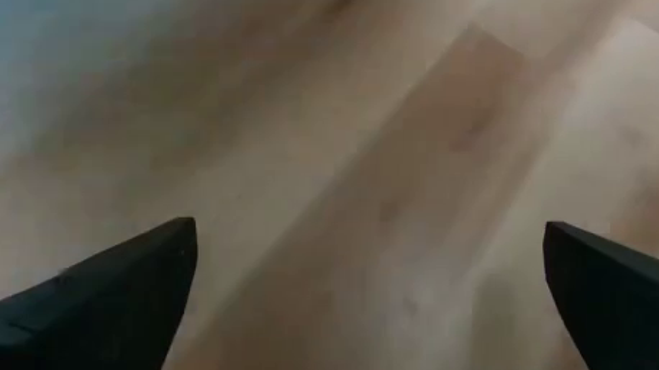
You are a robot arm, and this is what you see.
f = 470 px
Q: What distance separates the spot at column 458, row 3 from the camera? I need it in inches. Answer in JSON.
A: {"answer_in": 6.7}
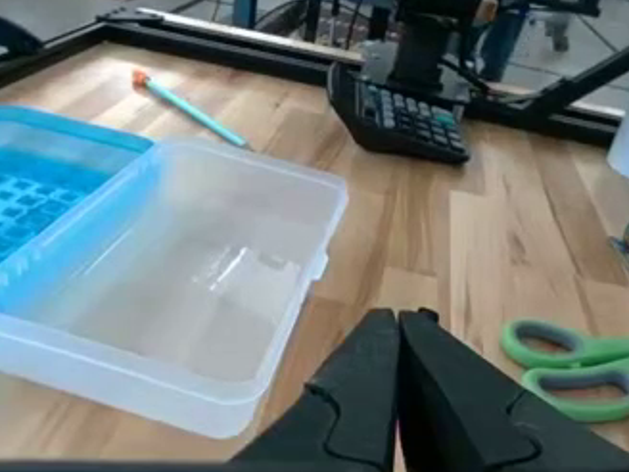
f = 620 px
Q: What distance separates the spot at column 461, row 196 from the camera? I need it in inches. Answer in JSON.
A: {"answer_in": 20.3}
